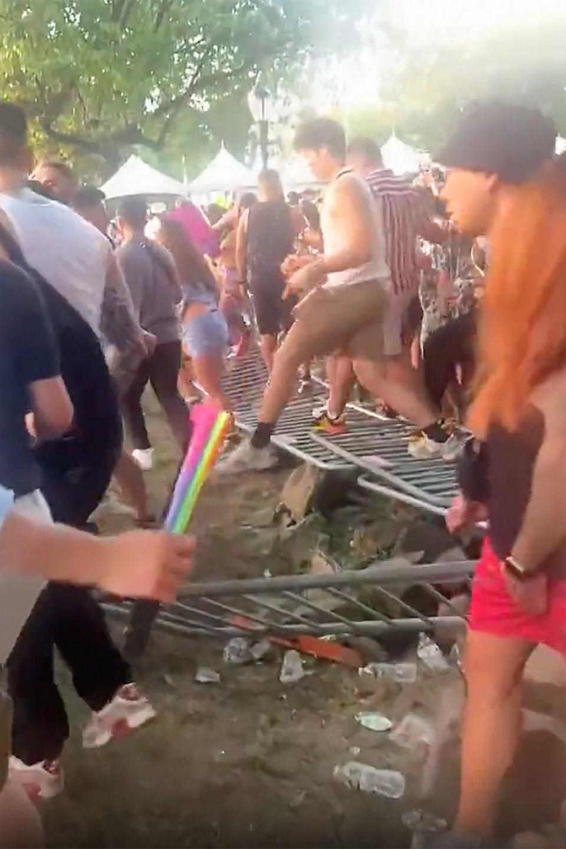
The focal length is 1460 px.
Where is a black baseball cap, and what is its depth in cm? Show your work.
Pixel: (500, 142)
Edge pixels: (438, 152), (555, 137)
Size in the image = sqrt((555 - 438)**2 + (152 - 137)**2) = 118 px
Physical size ~ 28.1 cm
Distance = focal length * physical size / size in the image = 1460 * 28.1 / 118 = 347.7 cm
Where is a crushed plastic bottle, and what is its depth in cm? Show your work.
Pixel: (371, 779)
Edge pixels: (333, 770), (404, 788)
Size in the image = sqrt((404 - 333)**2 + (788 - 770)**2) = 73 px
Physical size ~ 18.7 cm
Distance = focal length * physical size / size in the image = 1460 * 18.7 / 73 = 374.0 cm
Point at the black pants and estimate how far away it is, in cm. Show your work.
Pixel: (63, 614)
Edge pixels: (48, 759), (117, 420)
Size in the image = sqrt((117 - 48)**2 + (759 - 420)**2) = 346 px
Physical size ~ 89.2 cm
Distance = focal length * physical size / size in the image = 1460 * 89.2 / 346 = 376.4 cm
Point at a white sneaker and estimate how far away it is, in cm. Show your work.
Pixel: (118, 717)
Edge pixels: (82, 744), (145, 697)
Size in the image = sqrt((145 - 82)**2 + (744 - 697)**2) = 79 px
Physical size ~ 20.4 cm
Distance = focal length * physical size / size in the image = 1460 * 20.4 / 79 = 377.0 cm
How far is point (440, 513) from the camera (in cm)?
371.8
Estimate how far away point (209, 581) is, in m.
3.74
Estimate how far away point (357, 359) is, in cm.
372.1
